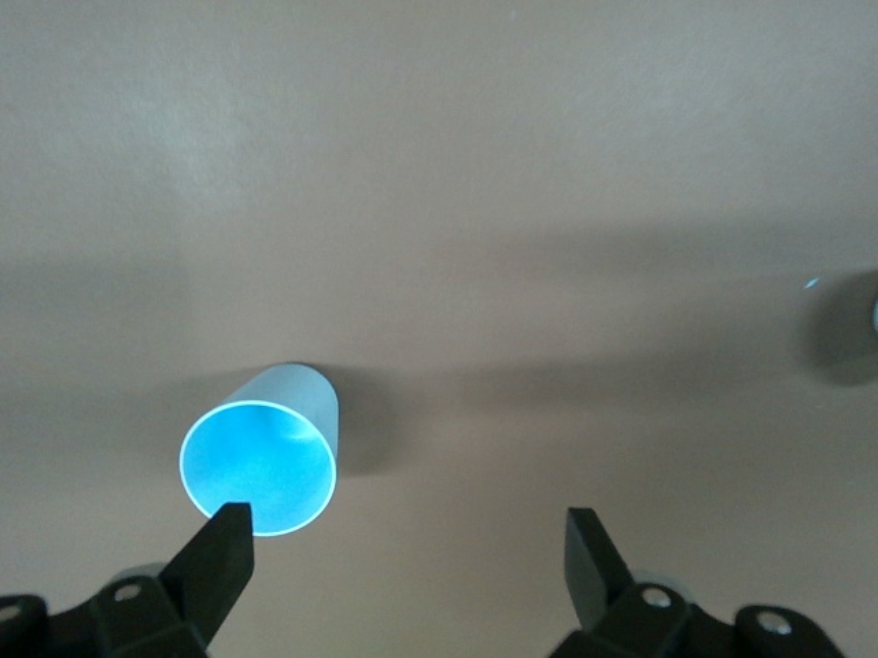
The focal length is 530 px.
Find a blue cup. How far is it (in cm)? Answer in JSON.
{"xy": [264, 451], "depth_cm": 32.1}
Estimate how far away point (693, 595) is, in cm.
40.1
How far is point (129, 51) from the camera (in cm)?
28.2
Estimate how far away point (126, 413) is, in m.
0.340
